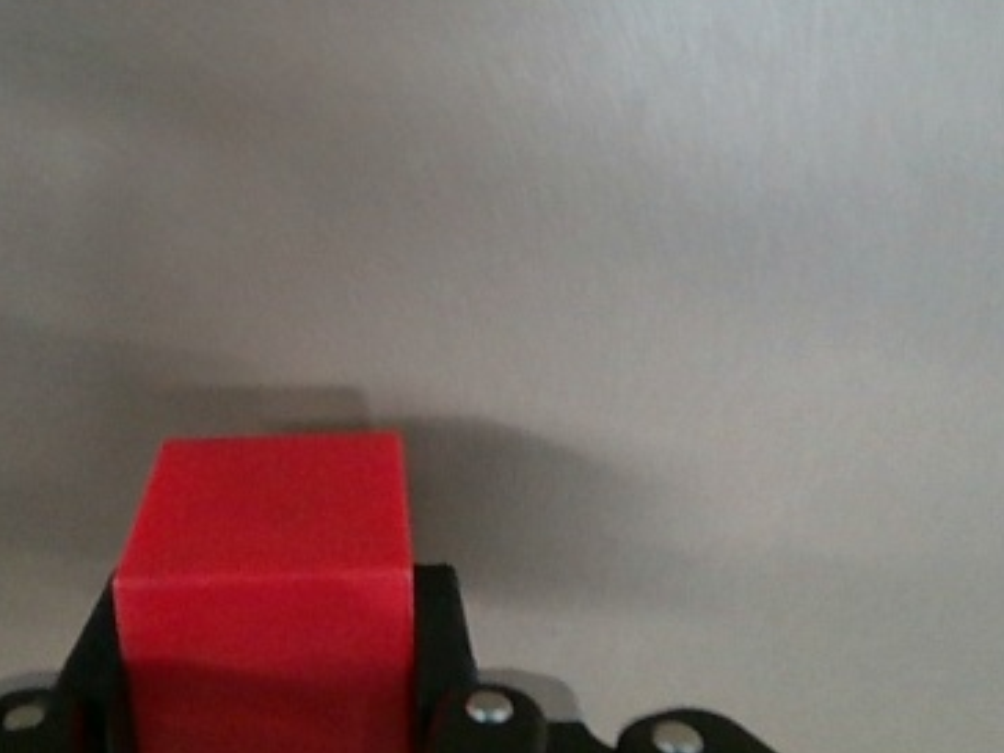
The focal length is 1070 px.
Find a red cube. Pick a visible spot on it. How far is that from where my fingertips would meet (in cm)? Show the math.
Where the fingertips would meet: at (284, 621), depth ≈ 16.4 cm
Red cube: at (266, 599), depth ≈ 12.1 cm
Forward = object depth - fingertip depth = 12.1 - 16.4 = -4.3 cm
Right of the fingertips ≈ 0.1 cm
Down from the fingertips ≈ -1.8 cm
Total distance = √(forward² + right² + down²) = √((-4.3)² + 0.1² + (-1.8)²) = 4.7 cm
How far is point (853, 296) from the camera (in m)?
0.162
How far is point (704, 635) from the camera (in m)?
0.176
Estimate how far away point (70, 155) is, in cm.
15.9
